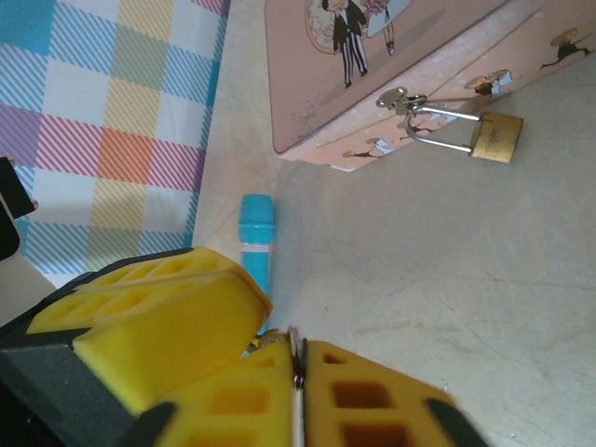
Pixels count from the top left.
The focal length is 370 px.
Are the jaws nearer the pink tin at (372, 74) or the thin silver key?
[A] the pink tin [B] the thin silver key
B
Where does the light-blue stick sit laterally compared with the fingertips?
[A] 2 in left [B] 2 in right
A
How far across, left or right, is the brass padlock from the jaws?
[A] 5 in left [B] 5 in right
B
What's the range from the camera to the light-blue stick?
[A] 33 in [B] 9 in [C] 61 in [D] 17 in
D
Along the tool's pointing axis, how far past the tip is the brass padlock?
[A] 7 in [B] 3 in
A
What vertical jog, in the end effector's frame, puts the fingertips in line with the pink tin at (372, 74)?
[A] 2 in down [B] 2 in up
B
